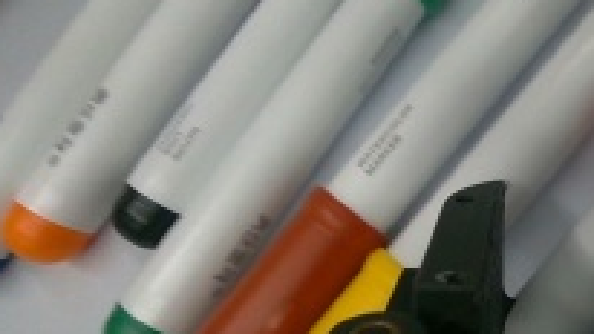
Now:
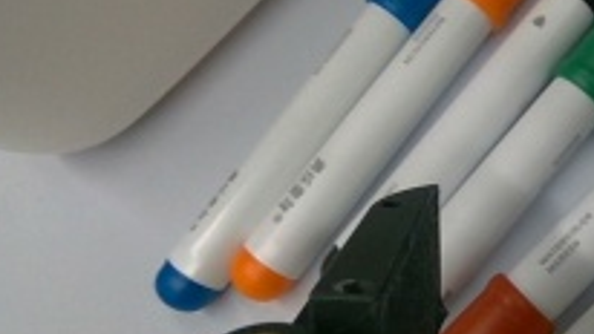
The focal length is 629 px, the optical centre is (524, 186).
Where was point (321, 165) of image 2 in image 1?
[103, 95]
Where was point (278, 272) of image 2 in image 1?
[65, 225]
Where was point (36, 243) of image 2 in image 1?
out of view
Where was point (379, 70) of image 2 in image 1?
out of view
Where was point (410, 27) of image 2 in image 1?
out of view
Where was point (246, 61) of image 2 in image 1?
[22, 3]
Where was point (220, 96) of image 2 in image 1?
out of view
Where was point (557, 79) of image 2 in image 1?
out of view
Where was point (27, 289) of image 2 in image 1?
out of view
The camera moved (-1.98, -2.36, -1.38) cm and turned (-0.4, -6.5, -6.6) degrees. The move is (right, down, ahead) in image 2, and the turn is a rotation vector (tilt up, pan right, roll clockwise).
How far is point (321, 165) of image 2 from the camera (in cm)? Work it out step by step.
Match in image 1: (103, 95)
Lens distortion: small
Without the rotation = (103, 95) rotated by (0.4, 6.5, 6.6) degrees = (211, 56)
Shift in x = 211 - 321 = -110 px
Pixels from centre = 211 - 524 = -313 px
Depth = (focal length * move right - pixels from centre * move ahead) / shift = (629 * (-1.98) - (-313) * (-1.38)) / (-110) = (-1245.42 - 431.94) / (-110) = -1677.36 / (-110) = 15.2 cm
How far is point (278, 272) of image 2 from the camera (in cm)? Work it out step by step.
Match in image 1: (65, 225)
Lens distortion: small
Without the rotation = (65, 225) rotated by (0.4, 6.5, 6.6) degrees = (165, 173)
Shift in x = 165 - 278 = -113 px
Pixels from centre = 165 - 524 = -359 px
Depth = (focal length * move right - pixels from centre * move ahead) / shift = (629 * (-1.98) - (-359) * (-1.38)) / (-113) = (-1245.42 - 495.42) / (-113) = -1740.84 / (-113) = 15.4 cm
